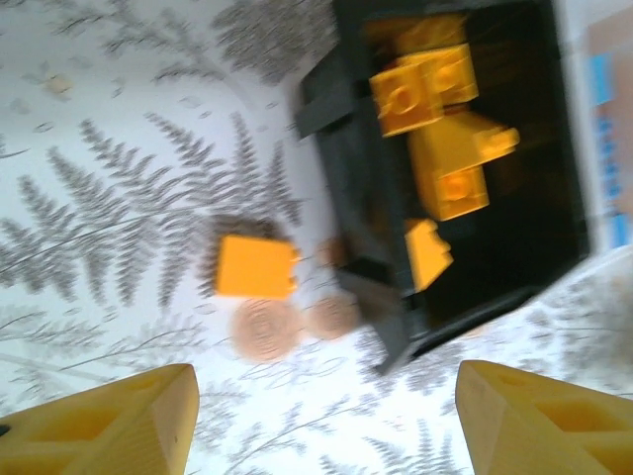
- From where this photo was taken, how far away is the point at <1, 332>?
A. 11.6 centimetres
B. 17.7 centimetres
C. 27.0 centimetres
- B.
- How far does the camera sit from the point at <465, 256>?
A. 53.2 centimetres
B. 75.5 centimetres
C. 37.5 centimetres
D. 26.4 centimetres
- D.
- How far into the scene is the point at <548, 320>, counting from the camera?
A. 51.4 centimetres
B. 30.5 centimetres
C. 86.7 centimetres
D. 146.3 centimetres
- B.
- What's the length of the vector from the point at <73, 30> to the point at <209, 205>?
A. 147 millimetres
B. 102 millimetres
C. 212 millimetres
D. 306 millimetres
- B.
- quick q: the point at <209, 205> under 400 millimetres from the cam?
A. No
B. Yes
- B.
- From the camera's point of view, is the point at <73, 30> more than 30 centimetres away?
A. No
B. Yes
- A.
